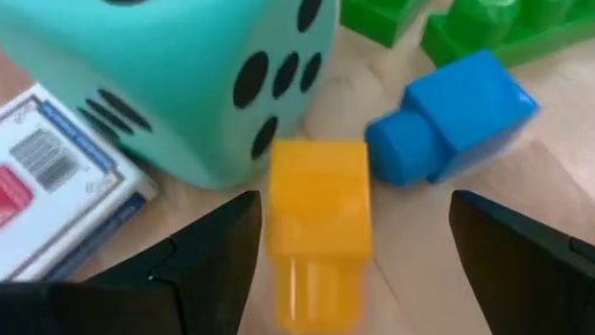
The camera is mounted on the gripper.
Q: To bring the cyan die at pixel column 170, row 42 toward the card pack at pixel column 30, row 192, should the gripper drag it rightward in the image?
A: No.
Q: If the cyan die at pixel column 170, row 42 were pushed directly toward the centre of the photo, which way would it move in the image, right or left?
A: Right.
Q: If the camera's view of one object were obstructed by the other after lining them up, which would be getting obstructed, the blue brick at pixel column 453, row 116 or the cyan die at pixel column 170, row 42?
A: The blue brick.
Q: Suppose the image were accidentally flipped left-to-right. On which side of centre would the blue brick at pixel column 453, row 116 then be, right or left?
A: Left.
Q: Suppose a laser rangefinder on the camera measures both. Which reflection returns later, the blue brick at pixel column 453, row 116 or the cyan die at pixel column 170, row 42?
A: The blue brick.
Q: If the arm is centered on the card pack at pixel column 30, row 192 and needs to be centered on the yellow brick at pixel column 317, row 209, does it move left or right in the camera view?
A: Right.
